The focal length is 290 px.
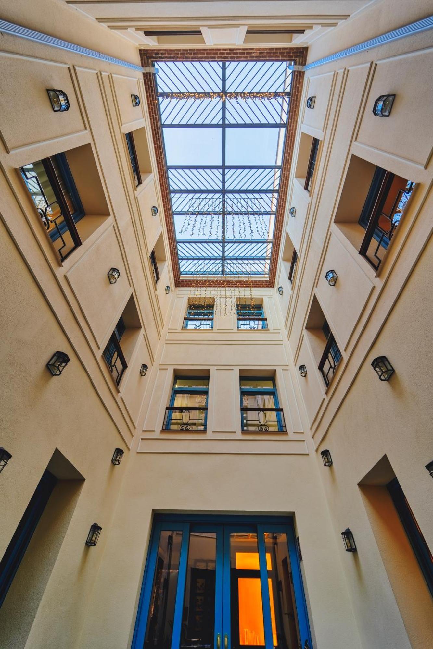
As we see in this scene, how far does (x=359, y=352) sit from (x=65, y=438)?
3.01 metres

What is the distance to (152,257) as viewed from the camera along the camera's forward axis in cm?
589

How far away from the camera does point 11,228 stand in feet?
6.43

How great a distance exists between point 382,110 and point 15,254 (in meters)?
3.25

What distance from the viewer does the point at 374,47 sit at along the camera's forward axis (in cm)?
275

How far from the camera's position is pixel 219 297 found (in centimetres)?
763

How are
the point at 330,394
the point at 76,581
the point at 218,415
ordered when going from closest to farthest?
1. the point at 76,581
2. the point at 330,394
3. the point at 218,415

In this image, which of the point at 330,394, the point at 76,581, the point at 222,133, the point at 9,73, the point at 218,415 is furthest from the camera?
the point at 222,133

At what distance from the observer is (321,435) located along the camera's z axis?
402cm

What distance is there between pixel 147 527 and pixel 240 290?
5.68 m

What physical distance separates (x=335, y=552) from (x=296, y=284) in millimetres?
3997

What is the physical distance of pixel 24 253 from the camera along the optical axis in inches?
83.0

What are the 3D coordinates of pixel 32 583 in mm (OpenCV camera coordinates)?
(-1528, 2153, 2400)

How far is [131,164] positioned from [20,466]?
4.14 m

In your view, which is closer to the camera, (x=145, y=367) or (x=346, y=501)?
(x=346, y=501)

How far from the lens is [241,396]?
17.8ft

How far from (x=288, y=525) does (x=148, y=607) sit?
187 centimetres

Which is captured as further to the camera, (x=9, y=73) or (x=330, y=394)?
(x=330, y=394)

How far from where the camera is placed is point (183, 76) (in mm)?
5203

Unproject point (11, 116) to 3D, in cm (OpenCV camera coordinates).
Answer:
(-141, -144, 200)

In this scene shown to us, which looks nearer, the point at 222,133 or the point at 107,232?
the point at 107,232

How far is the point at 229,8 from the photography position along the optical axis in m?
3.43

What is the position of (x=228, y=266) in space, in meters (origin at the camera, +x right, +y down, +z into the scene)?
(0.33, -1.60, 8.03)
